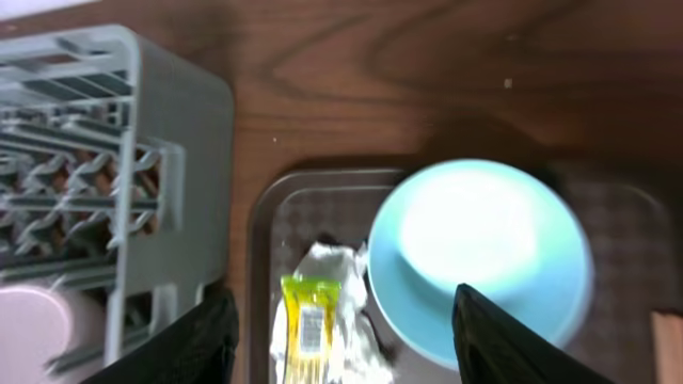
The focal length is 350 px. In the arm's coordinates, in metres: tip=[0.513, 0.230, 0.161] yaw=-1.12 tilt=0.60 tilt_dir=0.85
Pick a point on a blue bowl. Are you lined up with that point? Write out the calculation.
Blue bowl: pixel (481, 251)
Spot straight below the gripper: (392, 269)
Offset right in the image ≈ 0.057 m
Offset up in the image ≈ 0.011 m
Image right, in the arm's axes = (cos(yaw), sin(yaw)) = (cos(-1.12), sin(-1.12)) = (0.436, -0.900)
Image up, in the arm's axes = (-sin(yaw), cos(yaw)) = (0.900, 0.436)
Move = offset right × image right + offset up × image up = 0.057 × (0.436, -0.900) + 0.011 × (0.900, 0.436) = (0.035, -0.047) m
New position = tip + move = (0.513, 0.230) + (0.035, -0.047) = (0.548, 0.183) m
Distance to move = √(0.035² + (-0.047)²) = 0.059 m
Lined up (within 0.02 m)? 0.059 ≥ 0.02, so no
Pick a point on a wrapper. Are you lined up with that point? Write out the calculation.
Wrapper: pixel (310, 326)
Spot straight below the gripper: (392, 269)
Offset right in the image ≈ -0.056 m
Offset up in the image ≈ -0.041 m
Image right, in the arm's axes = (cos(yaw), sin(yaw)) = (cos(-1.12), sin(-1.12)) = (0.436, -0.900)
Image up, in the arm's axes = (-sin(yaw), cos(yaw)) = (0.900, 0.436)
Move = offset right × image right + offset up × image up = -0.056 × (0.436, -0.900) + (-0.041) × (0.900, 0.436) = (-0.061, 0.033) m
New position = tip + move = (0.513, 0.230) + (-0.061, 0.033) = (0.452, 0.263) m
Distance to move = √((-0.061)² + 0.033²) = 0.069 m
Lined up (within 0.02 m)? 0.069 ≥ 0.02, so no
